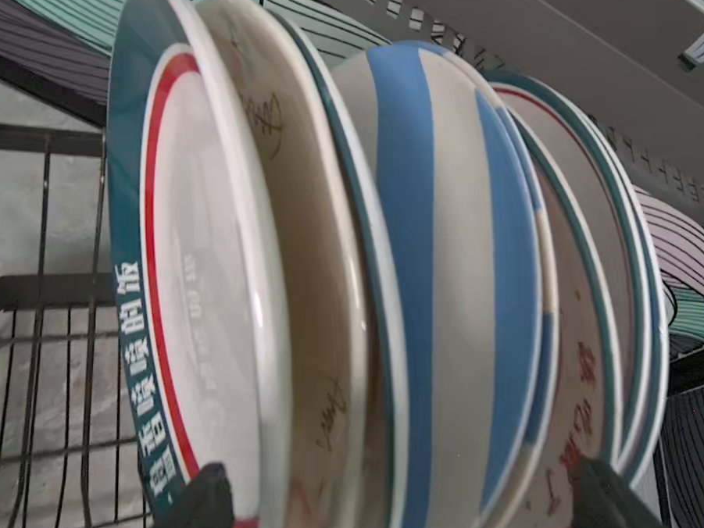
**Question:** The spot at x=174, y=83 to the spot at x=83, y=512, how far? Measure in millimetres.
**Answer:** 354

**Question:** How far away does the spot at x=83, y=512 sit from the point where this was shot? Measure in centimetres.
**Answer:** 41.8

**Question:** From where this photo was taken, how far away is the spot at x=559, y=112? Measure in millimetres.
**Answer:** 199

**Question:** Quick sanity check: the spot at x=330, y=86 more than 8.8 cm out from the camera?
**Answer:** yes

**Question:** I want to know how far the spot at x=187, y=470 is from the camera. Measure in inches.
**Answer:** 8.1

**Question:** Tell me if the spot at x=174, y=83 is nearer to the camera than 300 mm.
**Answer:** yes

